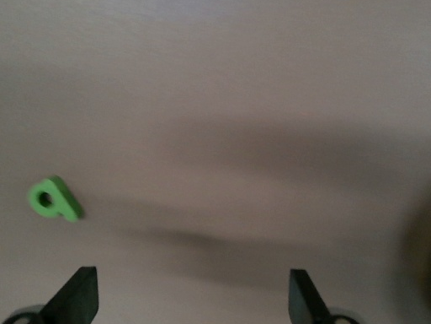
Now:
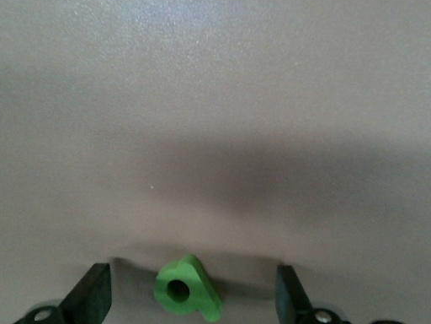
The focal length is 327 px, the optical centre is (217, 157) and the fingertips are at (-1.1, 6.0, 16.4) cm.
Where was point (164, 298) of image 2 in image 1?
[35, 204]
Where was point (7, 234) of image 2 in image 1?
out of view
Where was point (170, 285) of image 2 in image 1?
[40, 195]
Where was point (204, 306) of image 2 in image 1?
[66, 211]
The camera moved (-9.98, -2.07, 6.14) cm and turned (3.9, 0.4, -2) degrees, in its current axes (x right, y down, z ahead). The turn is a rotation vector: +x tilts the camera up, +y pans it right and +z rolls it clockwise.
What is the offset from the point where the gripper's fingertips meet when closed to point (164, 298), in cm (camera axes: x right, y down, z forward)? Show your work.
Match in image 1: (35, 204)
Lens distortion: small
With the camera's turn undone = (35, 204) rotated by (-3.9, -0.4, 2) degrees = (28, 221)
Shift in x = 28 - 164 = -136 px
Pixels from centre = 28 - 217 = -189 px
Depth = (focal length * move right - pixels from centre * move ahead) / shift = (327 * (-9.98) - (-189) * 6.14) / (-136) = (-3263.46 - (-1160.46)) / (-136) = -2103 / (-136) = 15.5 cm
Right of the camera = (x - centre x) * depth / focal length = (164 - 217) * 15.5 / 327 = -2.5 cm
Down from the camera = (y - centre y) * depth / focal length = (298 - 157) * 15.5 / 327 = 6.7 cm
From the fingertips = (right, down, depth) - fingertips = (-2.5, 6.7, 15.5) - (-1.1, 6.0, 16.4) = (-1.4, 0.7, -0.9) cm
Between the fingers? yes
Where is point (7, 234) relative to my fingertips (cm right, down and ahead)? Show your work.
Match in image 1: out of view, so can't triangulate
Depth ~ 15.8 cm
Right of the camera ~ -10.3 cm
Down from the camera ~ 3.8 cm
From the fingertips = (right, down, depth) - fingertips = (-10.3, 3.8, 15.8) - (-1.1, 6.0, 16.4) = (-9.2, -2.2, -0.6) cm
Between the fingers? no
